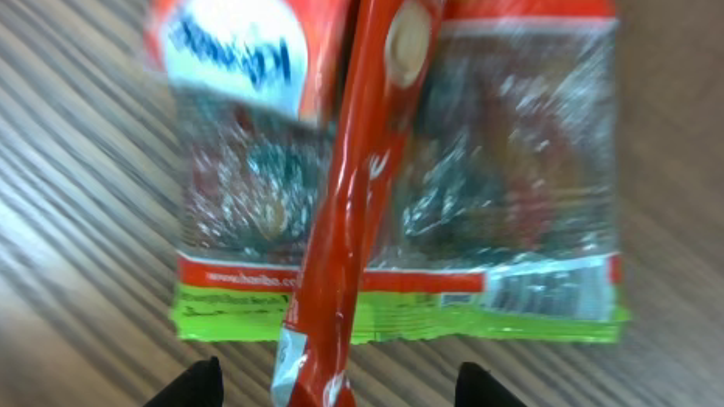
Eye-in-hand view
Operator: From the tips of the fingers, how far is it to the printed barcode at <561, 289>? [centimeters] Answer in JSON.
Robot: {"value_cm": 8.0}
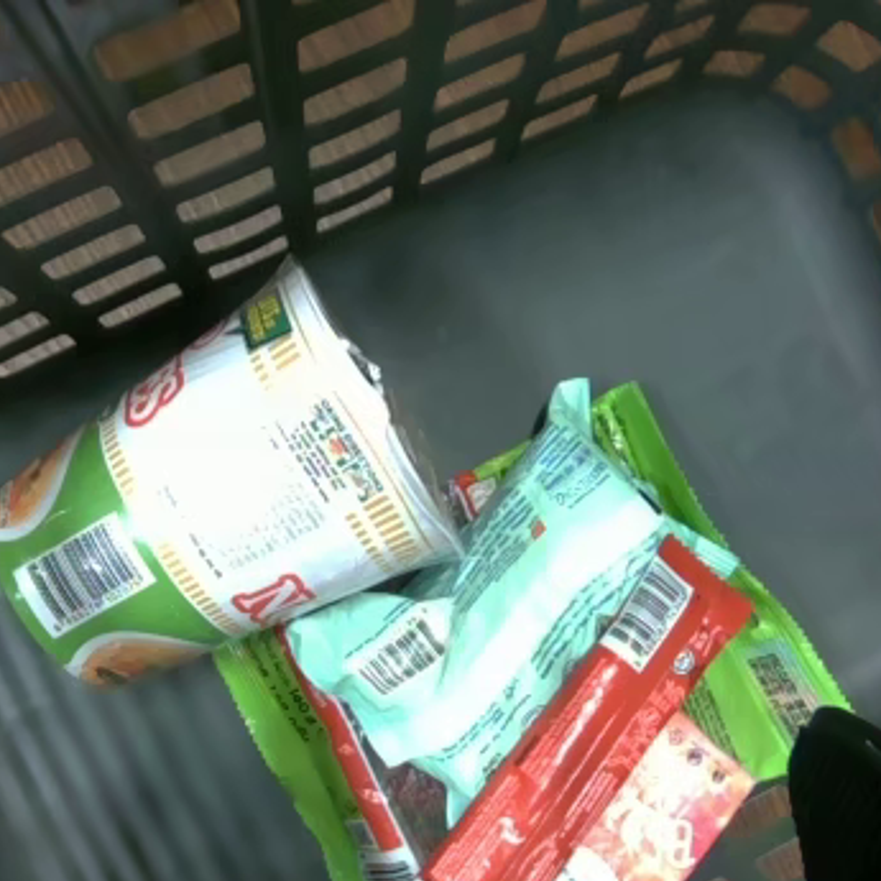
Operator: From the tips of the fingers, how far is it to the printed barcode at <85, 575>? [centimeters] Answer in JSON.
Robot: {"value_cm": 12.5}
